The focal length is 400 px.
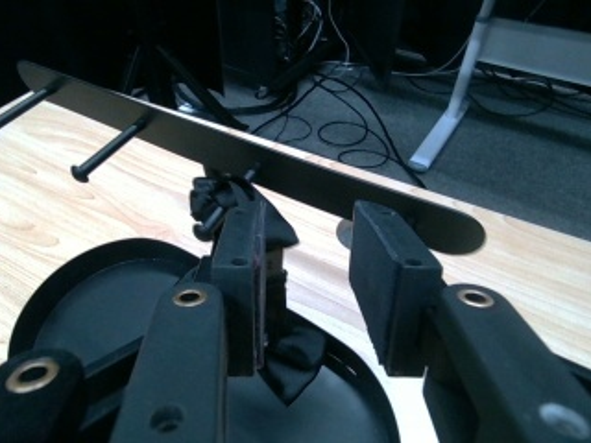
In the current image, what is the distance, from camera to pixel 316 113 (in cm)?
163.3

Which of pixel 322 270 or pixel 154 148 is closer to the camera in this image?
pixel 322 270

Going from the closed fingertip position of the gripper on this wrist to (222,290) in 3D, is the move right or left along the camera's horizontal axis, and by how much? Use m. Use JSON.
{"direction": "left", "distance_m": 0.017}

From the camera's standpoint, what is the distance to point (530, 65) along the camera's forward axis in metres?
1.33

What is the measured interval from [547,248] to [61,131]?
1.864ft

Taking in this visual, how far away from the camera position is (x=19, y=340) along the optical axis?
29.0cm

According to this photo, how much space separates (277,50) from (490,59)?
778mm

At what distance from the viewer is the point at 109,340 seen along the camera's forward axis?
12.18 inches

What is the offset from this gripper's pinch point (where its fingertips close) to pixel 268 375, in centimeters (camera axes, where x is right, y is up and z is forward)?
(-1.9, -8.4, 12.3)

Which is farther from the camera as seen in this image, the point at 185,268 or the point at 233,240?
the point at 185,268

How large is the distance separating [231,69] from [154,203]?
1436 mm

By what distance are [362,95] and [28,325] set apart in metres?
1.61

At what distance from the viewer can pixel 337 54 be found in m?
1.83

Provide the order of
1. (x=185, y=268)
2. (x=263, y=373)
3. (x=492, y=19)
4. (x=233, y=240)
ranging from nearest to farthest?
(x=233, y=240) → (x=263, y=373) → (x=185, y=268) → (x=492, y=19)

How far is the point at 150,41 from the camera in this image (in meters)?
1.41

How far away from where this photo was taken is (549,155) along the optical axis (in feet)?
4.70

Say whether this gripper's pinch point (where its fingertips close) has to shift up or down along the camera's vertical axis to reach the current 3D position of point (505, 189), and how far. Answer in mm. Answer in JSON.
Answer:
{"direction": "up", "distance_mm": 111}

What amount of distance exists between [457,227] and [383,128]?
1.48 m

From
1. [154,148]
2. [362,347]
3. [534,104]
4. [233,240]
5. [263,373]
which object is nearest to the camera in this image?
[233,240]

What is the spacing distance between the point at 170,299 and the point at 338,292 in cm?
28.2

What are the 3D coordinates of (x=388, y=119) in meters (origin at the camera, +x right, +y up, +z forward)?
(0.364, 0.403, 1.596)

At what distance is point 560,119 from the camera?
157.7 centimetres

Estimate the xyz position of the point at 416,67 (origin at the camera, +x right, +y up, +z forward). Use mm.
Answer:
(541, 693, 1825)

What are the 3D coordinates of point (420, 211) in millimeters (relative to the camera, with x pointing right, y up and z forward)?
(45, 4, 147)

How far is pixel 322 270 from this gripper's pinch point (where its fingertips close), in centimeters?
24.7

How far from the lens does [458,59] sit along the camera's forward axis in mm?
1670

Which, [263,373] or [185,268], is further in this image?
[185,268]
